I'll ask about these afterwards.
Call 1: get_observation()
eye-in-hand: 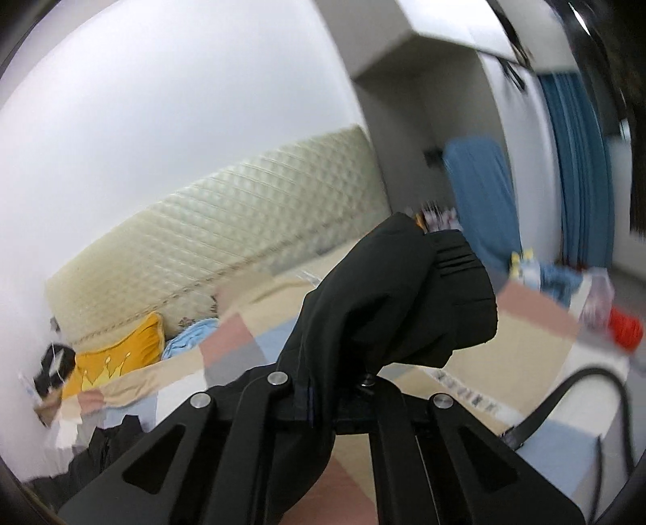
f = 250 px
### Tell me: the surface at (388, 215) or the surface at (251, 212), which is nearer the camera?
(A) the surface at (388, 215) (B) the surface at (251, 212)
(B)

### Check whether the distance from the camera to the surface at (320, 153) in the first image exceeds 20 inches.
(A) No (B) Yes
(B)

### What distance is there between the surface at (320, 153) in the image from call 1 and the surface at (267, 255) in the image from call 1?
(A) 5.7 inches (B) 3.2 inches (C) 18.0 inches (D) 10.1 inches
(C)

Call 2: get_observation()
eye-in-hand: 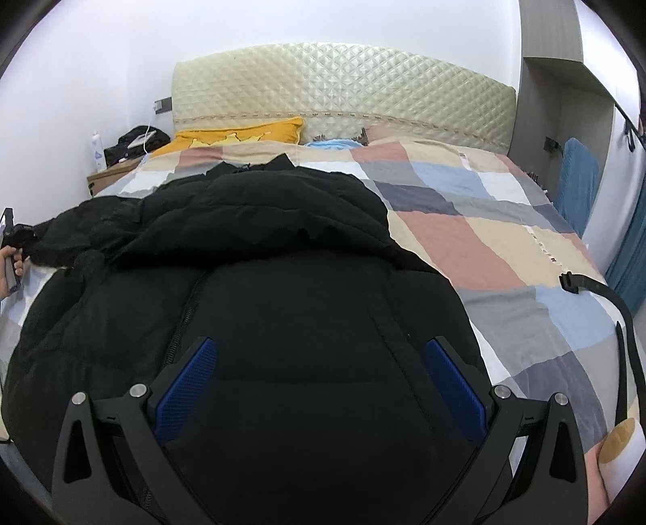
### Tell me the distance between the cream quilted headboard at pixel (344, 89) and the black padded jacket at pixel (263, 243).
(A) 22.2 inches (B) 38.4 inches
(B)

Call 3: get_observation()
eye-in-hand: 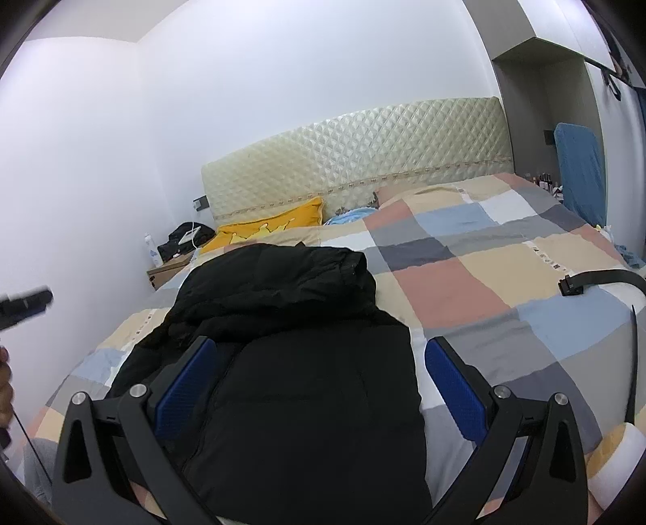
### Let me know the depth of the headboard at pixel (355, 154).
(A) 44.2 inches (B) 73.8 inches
(A)

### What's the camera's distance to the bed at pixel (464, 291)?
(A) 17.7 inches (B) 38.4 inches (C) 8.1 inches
(A)

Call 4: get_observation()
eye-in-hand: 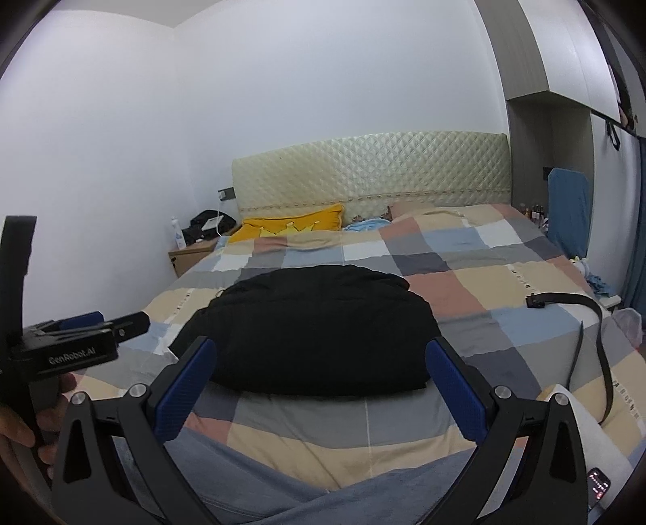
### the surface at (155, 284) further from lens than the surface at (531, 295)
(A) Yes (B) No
(A)

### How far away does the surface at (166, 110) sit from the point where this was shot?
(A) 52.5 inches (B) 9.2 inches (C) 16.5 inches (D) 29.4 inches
(A)

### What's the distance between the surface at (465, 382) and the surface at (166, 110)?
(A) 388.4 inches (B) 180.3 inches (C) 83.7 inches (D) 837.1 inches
(C)

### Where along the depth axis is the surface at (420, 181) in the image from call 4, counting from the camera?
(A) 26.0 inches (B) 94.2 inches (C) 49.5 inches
(C)

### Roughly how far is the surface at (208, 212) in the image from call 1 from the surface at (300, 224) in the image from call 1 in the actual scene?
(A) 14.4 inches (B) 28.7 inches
(A)

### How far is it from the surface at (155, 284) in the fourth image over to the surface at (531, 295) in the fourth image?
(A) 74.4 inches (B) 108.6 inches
(A)

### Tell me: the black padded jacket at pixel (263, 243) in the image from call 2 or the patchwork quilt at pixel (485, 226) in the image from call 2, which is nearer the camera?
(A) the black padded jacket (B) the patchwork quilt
(A)

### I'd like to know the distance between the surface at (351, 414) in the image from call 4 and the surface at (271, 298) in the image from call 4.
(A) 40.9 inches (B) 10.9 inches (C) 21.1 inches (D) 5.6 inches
(B)

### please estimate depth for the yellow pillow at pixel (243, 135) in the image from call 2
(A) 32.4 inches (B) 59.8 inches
(A)

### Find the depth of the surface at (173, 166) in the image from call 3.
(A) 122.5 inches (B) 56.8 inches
(B)

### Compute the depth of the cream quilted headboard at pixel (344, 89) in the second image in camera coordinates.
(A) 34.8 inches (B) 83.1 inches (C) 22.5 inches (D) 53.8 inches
(A)

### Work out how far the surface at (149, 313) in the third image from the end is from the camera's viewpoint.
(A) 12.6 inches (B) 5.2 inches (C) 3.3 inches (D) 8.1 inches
(D)

